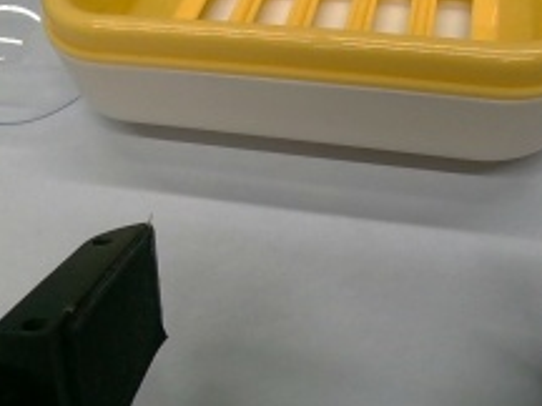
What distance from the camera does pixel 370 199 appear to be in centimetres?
13.3

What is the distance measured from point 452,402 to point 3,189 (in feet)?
0.408

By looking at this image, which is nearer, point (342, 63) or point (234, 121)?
point (342, 63)

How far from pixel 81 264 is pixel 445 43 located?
0.079 m

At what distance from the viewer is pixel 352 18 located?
162mm

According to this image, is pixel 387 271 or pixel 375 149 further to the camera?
pixel 375 149

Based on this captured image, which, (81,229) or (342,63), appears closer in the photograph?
(342,63)

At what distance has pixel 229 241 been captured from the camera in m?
0.131

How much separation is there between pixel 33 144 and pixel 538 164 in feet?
0.447

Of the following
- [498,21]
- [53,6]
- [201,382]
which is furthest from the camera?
[498,21]

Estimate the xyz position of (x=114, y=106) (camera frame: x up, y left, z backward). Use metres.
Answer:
(0.024, 0.039, -0.142)

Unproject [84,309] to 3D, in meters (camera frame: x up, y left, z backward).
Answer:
(-0.013, 0.023, -0.069)

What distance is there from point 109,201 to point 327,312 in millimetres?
64

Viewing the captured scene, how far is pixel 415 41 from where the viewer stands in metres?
0.109

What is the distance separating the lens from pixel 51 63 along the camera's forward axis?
180mm

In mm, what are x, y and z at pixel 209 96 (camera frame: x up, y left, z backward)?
(25, 14, -129)

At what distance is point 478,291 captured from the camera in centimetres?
11.5

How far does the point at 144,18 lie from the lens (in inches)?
4.88

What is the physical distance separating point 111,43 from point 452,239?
3.51 inches

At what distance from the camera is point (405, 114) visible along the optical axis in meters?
0.118

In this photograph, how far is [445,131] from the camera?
119 millimetres

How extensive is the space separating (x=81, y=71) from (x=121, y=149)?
0.084ft

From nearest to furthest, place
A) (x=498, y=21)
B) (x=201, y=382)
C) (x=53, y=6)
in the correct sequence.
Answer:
(x=201, y=382) → (x=53, y=6) → (x=498, y=21)
